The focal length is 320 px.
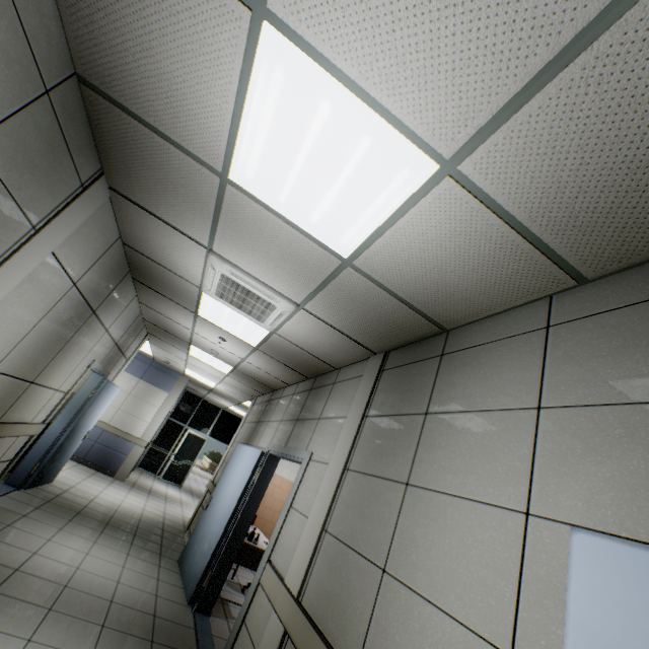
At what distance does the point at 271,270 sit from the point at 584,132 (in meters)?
2.23

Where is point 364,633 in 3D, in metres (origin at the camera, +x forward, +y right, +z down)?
(1.76, 0.22, 1.68)

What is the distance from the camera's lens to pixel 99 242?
328 cm

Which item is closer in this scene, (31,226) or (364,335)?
(31,226)

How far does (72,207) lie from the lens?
100 inches

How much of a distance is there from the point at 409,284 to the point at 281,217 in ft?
3.33

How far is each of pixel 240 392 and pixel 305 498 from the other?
243 inches

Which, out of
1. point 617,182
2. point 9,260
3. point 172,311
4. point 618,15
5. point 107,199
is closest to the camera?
point 618,15

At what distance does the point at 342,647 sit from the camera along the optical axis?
1.84m

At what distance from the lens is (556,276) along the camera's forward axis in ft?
5.77

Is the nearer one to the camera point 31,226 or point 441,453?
point 441,453

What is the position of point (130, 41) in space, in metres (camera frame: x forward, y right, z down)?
(1.61, -0.96, -1.40)

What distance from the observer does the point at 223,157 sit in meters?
2.00

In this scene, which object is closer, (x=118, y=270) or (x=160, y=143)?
(x=160, y=143)

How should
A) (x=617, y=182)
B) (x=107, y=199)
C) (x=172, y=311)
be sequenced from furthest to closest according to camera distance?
1. (x=172, y=311)
2. (x=107, y=199)
3. (x=617, y=182)

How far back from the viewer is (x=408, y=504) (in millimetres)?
1990

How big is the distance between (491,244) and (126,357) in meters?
7.29

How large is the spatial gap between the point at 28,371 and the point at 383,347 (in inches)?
148

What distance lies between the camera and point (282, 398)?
20.2 feet

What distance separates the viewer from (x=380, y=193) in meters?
1.76

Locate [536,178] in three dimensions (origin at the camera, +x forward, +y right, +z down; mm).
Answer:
(1391, 910, -624)

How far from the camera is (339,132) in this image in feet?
5.15

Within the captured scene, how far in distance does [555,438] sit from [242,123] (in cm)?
218
